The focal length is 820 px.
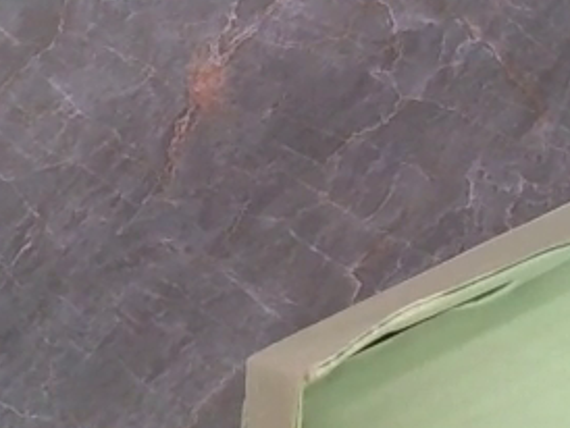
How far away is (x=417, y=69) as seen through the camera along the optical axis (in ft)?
0.823

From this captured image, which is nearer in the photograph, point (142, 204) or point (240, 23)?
point (142, 204)

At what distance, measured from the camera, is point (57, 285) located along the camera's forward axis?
0.738 ft

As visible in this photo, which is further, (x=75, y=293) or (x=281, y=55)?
(x=281, y=55)

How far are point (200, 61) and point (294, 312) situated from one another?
8.3 cm

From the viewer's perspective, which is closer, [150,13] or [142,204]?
[142,204]

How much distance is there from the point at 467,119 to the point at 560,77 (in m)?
0.034

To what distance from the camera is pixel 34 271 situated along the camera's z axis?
226mm

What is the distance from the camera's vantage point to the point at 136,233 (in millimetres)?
231

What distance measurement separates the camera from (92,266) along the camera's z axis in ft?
0.745

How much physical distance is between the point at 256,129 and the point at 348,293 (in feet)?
0.184

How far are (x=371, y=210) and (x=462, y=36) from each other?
66 mm

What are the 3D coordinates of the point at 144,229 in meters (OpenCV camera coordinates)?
(-0.040, 0.004, 0.231)

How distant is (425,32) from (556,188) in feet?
0.206

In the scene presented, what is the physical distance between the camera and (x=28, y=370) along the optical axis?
21.7 cm

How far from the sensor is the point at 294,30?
0.835 feet

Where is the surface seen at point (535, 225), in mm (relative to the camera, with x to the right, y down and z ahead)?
(61, 3, 200)

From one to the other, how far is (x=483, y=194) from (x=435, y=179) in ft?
0.047

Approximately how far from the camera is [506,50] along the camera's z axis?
254 millimetres

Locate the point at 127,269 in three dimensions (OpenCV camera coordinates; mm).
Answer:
(-44, 15, 227)

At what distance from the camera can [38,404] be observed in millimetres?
214
